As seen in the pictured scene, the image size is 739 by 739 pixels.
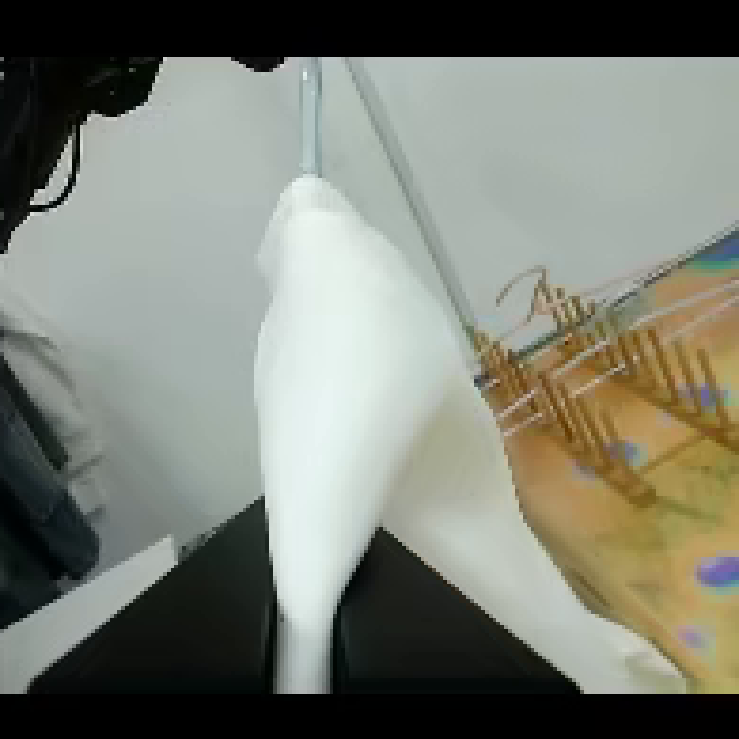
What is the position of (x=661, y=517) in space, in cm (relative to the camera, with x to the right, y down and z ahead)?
(25.8, 13.2, 78.9)

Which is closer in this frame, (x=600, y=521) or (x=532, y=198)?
(x=600, y=521)

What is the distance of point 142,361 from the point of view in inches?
48.03

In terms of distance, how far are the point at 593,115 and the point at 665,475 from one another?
1.961ft

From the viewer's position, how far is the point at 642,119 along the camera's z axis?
1257mm

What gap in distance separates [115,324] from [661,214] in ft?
2.61

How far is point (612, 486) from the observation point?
86.4cm

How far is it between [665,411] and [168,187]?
67.9 centimetres

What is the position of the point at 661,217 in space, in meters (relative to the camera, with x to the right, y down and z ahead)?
(0.418, -0.217, 1.307)

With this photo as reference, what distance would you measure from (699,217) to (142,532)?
0.95 metres

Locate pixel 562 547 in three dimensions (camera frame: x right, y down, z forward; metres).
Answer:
(0.177, 0.164, 0.806)

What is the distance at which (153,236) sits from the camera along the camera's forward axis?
117.0 cm

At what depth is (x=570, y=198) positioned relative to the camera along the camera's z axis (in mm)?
1272

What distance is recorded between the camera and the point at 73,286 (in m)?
1.17

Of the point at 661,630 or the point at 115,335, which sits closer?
the point at 661,630

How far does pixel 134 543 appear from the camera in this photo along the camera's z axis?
51.47 inches

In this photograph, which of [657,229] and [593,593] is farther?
[657,229]

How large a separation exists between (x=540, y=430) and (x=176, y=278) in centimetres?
53.3

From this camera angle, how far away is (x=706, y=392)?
932 mm

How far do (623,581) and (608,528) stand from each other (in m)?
0.08

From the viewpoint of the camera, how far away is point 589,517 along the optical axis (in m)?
0.84
